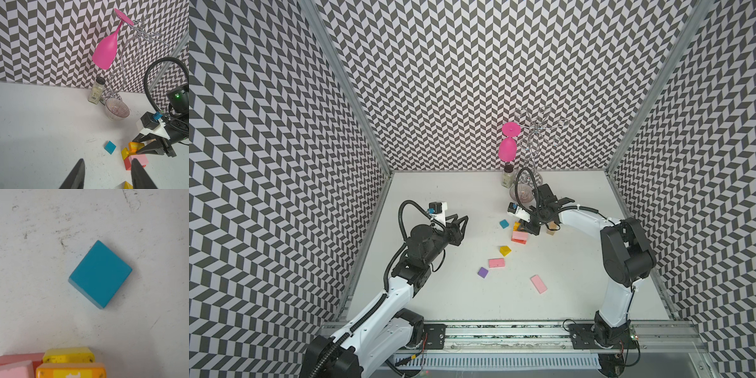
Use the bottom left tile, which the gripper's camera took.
- From where this photo was taken, how far away is the point at (136, 289) in inches?
= 6.2
- i need the depth for the point at (106, 252)
Use inches.
= 5.6
- Quick one: depth of the point at (99, 299) in inches?
= 5.4
